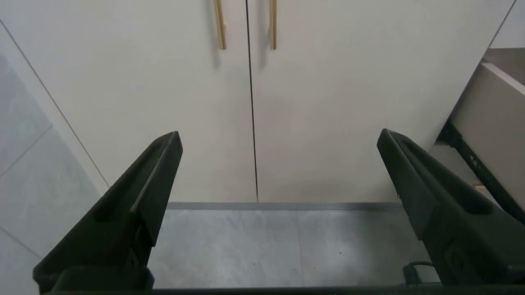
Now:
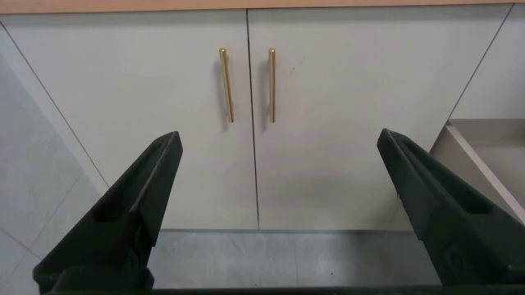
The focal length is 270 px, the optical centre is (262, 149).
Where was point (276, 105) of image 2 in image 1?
[277, 27]
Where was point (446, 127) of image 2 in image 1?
[482, 64]
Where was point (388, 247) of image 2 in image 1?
[402, 225]
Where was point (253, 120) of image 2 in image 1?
[250, 50]
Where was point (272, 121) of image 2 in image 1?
[273, 49]
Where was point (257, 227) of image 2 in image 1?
[256, 200]
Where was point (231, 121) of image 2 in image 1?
[223, 48]
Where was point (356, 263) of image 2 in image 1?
[367, 242]
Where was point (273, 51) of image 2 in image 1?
out of view
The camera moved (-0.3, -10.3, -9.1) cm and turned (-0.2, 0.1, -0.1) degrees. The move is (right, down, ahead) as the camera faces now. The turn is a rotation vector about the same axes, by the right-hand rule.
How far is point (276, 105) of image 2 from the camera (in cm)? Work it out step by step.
Same point in image 1: (277, 27)
Lens distortion: small
Corrected for the turn = (277, 27) rotated by (0.2, -0.1, 0.1) degrees = (277, 26)
Parallax in y = 26 - 105 = -79 px
Pixels from centre = 26 - 149 = -123 px
Depth = (focal length * move down - pixels from centre * move ahead) / parallax = (270 * (-10.3) - (-123) * (-9.1)) / (-79) = (-2781 - 1119.3) / (-79) = -3900.3 / (-79) = 49.4 cm
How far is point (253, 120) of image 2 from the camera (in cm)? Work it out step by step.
Same point in image 1: (250, 50)
Lens distortion: small
Corrected for the turn = (250, 50) rotated by (0.2, -0.1, 0.1) degrees = (250, 49)
Parallax in y = 49 - 120 = -71 px
Pixels from centre = 49 - 149 = -100 px
Depth = (focal length * move down - pixels from centre * move ahead) / parallax = (270 * (-10.3) - (-100) * (-9.1)) / (-71) = (-2781 - 910) / (-71) = -3691 / (-71) = 52.0 cm
